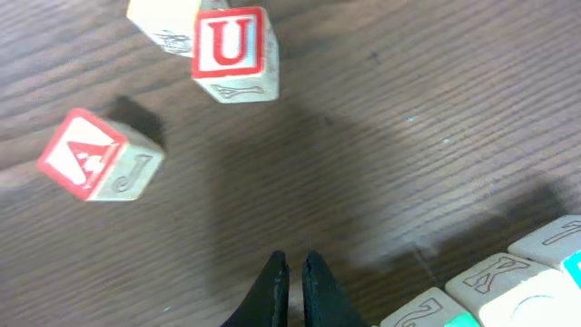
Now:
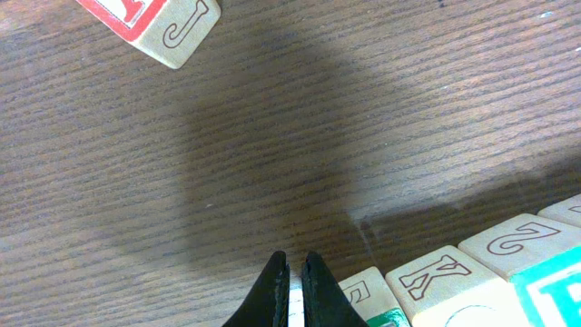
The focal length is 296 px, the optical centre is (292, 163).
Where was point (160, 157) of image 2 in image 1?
[126, 271]
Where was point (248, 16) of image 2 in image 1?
[185, 153]
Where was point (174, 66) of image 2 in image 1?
[133, 198]
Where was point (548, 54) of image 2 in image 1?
[420, 148]
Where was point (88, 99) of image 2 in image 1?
[71, 231]
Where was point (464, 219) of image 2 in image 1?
[380, 297]
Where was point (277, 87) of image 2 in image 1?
[211, 204]
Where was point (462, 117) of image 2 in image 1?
[361, 208]
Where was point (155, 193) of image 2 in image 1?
[123, 302]
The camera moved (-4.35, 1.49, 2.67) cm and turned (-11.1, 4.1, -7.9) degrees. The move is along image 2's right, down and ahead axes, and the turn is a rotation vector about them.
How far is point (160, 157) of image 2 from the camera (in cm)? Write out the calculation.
In image 1: (126, 271)
Lens distortion: small
Corrected for the turn = (126, 271) rotated by (11.1, -4.1, 7.9) degrees = (95, 188)
Shift in x = 95 − 160 = -65 px
Pixels from centre = 95 − 292 = -197 px
Depth = (focal length × move right − pixels from centre × move ahead) / shift = (296 × (-4.35) − (-197) × 2.67) / (-65) = (-1287.6 − (-525.99)) / (-65) = -761.61 / (-65) = 11.7 cm
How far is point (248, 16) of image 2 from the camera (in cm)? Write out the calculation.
In image 1: (185, 153)
Lens distortion: small
Corrected for the turn = (185, 153) rotated by (11.1, -4.1, 7.9) degrees = (163, 76)
Shift in x = 163 − 248 = -85 px
Pixels from centre = 163 − 292 = -129 px
Depth = (focal length × move right − pixels from centre × move ahead) / shift = (296 × (-4.35) − (-129) × 2.67) / (-85) = (-1287.6 − (-344.43)) / (-85) = -943.17 / (-85) = 11.1 cm
